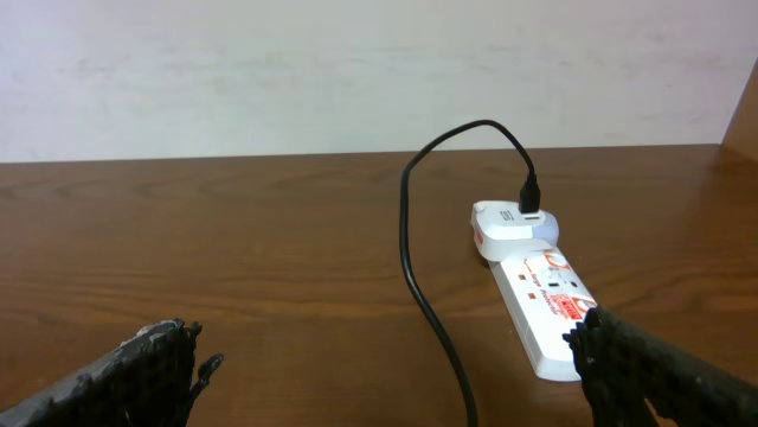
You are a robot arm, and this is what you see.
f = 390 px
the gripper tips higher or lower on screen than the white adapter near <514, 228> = lower
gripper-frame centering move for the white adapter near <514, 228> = right 0.121 metres; down 0.083 metres
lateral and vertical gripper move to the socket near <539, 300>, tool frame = right 0.131 metres; down 0.122 metres
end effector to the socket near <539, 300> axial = 0.180 metres
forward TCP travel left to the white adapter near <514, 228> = 0.231 metres
